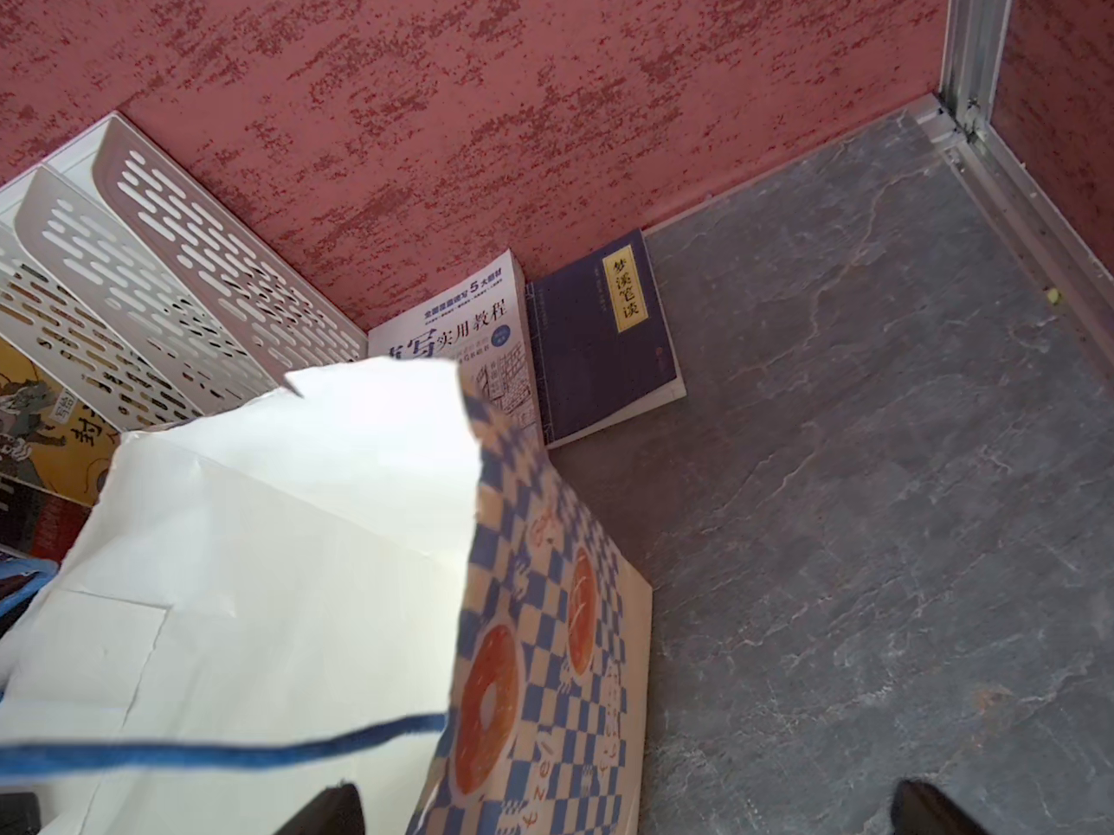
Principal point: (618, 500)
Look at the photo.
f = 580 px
Provide the 3D position vector of the navy book in the camera's frame, axes x right, y down, z forward, in cm.

(-1.4, -12.0, 52.3)

